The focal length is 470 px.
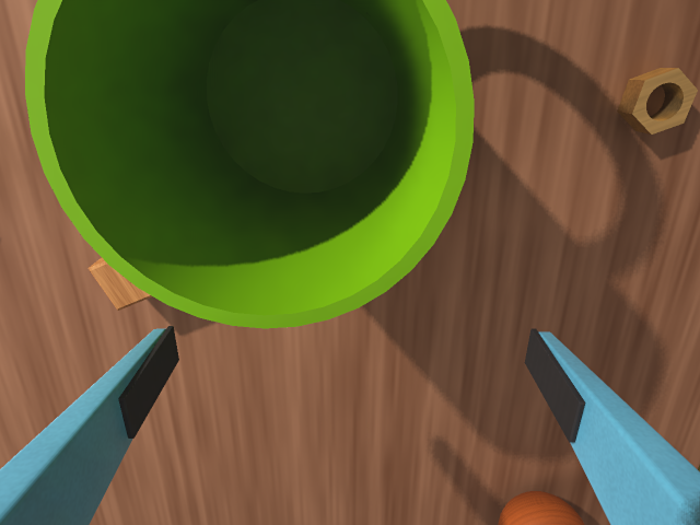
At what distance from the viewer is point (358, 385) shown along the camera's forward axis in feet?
0.719

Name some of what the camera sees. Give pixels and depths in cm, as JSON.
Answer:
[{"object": "nut", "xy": [671, 106], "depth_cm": 16.6}, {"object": "mug", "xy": [253, 144], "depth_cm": 17.2}]

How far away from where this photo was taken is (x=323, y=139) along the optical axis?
171mm

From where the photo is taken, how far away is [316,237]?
0.130 m

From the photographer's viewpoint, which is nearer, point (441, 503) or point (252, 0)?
point (252, 0)

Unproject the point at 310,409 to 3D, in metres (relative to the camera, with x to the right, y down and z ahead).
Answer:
(-0.019, 0.071, 0.224)

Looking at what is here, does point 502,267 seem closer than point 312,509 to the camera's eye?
Yes

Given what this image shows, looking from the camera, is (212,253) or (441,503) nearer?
(212,253)

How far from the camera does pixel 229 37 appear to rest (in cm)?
15.8

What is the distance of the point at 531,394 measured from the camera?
22.2cm

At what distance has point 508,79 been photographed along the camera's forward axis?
16.7 centimetres

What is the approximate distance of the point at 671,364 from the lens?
216 millimetres

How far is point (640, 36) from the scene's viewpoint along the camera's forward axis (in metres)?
0.162

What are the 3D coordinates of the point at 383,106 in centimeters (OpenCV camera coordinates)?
(1.2, -5.6, 16.7)

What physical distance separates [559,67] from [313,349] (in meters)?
0.149

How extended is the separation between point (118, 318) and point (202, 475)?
96mm

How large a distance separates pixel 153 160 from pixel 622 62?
0.527ft

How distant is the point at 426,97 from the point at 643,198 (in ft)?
0.420
